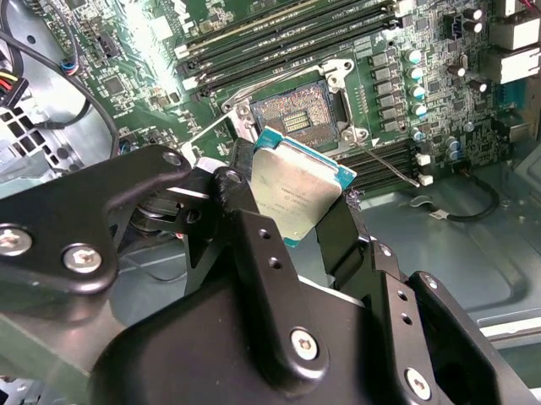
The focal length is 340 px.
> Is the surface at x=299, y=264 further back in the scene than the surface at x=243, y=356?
Yes.
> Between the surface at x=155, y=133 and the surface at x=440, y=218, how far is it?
9.3 inches.
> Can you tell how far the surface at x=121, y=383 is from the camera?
2.0 inches.
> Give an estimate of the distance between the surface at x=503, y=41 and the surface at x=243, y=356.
10.0 inches.
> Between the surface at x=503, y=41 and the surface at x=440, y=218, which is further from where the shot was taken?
The surface at x=440, y=218.
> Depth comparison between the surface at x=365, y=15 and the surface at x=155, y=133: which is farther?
The surface at x=155, y=133.
